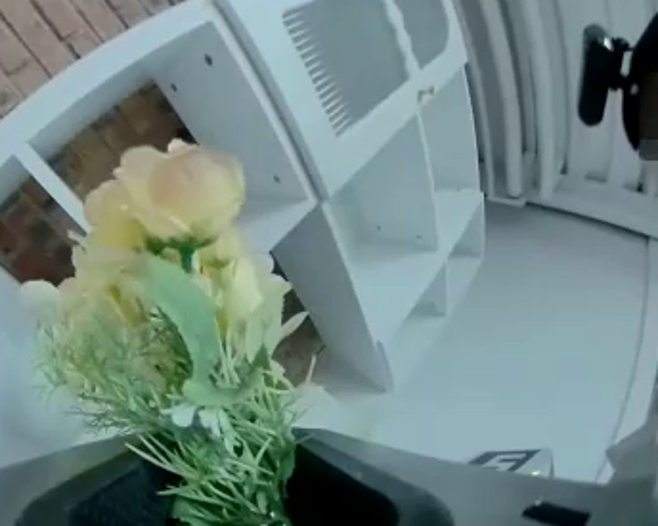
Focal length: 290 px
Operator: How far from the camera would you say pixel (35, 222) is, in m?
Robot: 0.333m
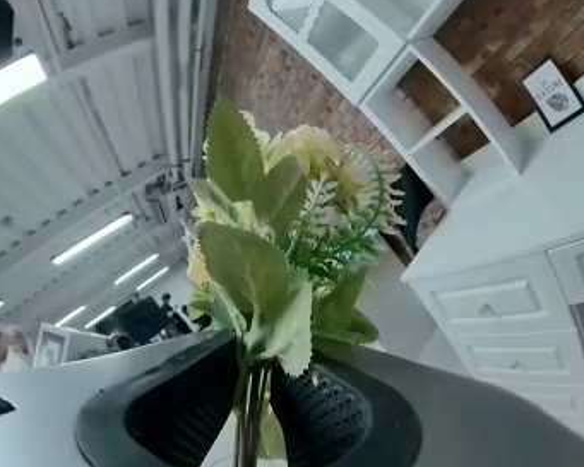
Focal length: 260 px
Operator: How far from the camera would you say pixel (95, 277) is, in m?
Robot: 3.235m
